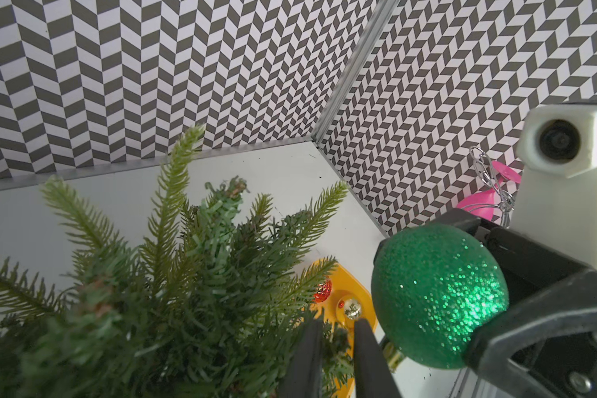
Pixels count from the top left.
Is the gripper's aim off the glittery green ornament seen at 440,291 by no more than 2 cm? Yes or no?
no
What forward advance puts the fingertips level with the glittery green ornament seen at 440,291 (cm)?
0.9
